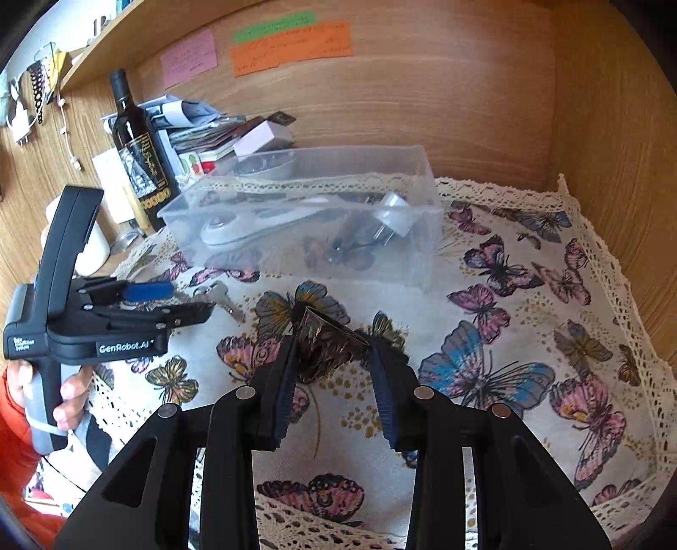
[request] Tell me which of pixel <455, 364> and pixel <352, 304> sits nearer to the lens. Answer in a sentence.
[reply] Pixel <455, 364> and pixel <352, 304> differ in depth, and the closer of them is pixel <455, 364>.
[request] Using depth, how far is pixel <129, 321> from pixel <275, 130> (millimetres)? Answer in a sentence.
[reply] From pixel <129, 321> to pixel <275, 130> it is 332 mm.
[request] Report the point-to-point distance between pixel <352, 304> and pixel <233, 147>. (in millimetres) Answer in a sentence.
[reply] Between pixel <352, 304> and pixel <233, 147>, the distance is 321 mm.
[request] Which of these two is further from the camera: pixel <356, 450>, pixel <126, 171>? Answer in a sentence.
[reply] In terms of distance to the camera, between pixel <356, 450> and pixel <126, 171> the larger belongs to pixel <126, 171>.
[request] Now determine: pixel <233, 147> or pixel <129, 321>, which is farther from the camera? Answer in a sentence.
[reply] Of pixel <233, 147> and pixel <129, 321>, the camera is farther from pixel <233, 147>.
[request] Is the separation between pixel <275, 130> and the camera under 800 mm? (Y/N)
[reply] Y.
